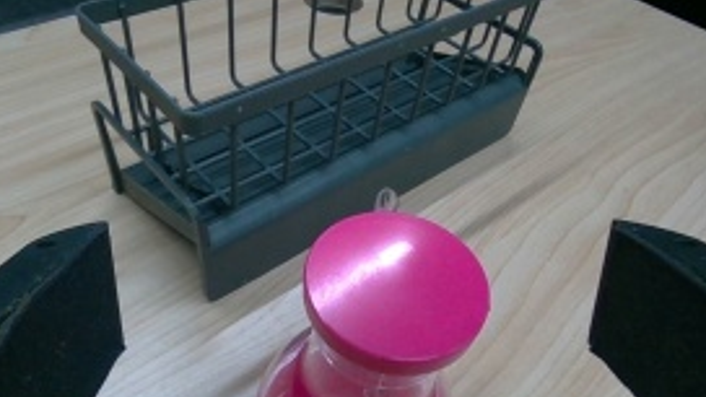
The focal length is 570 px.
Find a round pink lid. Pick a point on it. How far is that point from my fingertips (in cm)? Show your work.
Where the fingertips would meet: at (361, 256), depth: about 11.2 cm
Round pink lid: at (398, 294), depth: about 12.6 cm
Forward = object depth - fingertip depth = 12.6 - 11.2 = 1.4 cm
Right of the fingertips: about 1.0 cm
Down from the fingertips: about 0.9 cm
Distance = sqrt(forward^2 + right^2 + down^2) = sqrt(1.4^2 + 1.0^2 + 0.9^2) = 1.9 cm
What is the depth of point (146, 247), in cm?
28.2
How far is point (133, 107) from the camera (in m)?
0.237
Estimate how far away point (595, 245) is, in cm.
30.5
